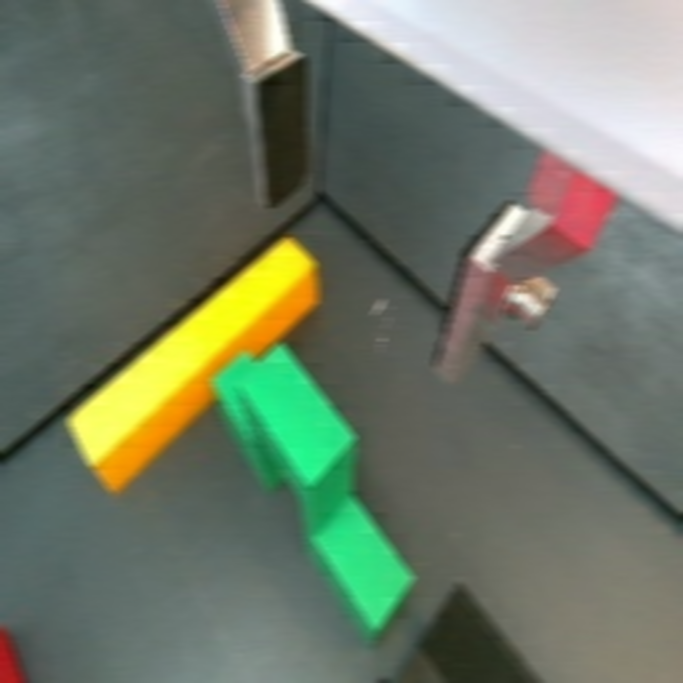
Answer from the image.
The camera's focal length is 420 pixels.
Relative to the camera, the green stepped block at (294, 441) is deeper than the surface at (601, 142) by 6 inches.
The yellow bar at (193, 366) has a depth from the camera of 12 inches.
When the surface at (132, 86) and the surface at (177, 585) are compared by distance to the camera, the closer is the surface at (177, 585).
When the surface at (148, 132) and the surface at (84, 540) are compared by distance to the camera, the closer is the surface at (84, 540).
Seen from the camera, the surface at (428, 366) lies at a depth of 14 inches.
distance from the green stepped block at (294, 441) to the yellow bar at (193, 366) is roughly 5 inches
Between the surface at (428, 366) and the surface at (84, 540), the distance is 11 inches.
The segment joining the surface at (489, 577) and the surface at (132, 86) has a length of 15 inches.
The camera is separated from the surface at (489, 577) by 11 inches.
